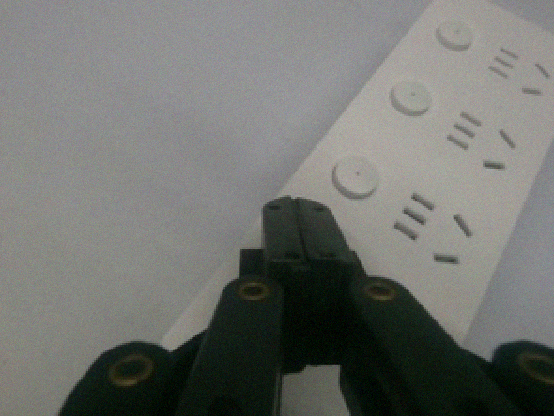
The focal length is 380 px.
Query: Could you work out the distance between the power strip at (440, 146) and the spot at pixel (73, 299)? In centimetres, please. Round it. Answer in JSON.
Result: {"value_cm": 14}
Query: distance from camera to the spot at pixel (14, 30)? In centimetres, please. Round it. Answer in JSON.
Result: {"value_cm": 17}
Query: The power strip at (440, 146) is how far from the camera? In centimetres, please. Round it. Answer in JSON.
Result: {"value_cm": 14}
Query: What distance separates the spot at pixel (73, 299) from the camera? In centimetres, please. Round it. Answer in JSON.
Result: {"value_cm": 13}
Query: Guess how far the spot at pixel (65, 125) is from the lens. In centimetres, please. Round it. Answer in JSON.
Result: {"value_cm": 16}
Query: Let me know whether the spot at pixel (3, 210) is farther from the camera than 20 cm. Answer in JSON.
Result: {"value": false}
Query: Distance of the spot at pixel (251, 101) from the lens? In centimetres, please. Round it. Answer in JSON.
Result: {"value_cm": 18}
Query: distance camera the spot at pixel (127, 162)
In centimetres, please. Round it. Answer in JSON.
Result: {"value_cm": 15}
